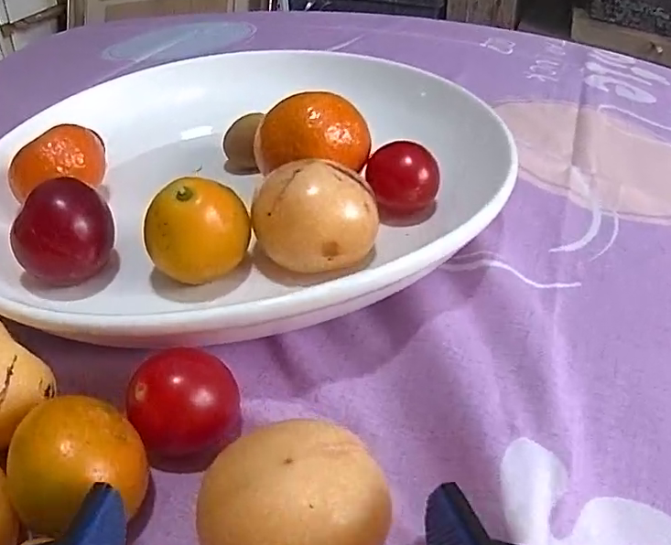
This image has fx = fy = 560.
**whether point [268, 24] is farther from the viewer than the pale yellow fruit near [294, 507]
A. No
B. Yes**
B

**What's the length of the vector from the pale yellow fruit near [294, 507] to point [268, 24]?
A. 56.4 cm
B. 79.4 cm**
A

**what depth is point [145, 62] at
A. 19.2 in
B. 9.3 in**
A

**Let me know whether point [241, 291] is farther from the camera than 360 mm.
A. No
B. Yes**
A

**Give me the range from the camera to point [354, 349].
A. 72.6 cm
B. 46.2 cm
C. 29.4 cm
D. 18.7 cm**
D

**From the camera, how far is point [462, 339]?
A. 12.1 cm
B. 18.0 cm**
B

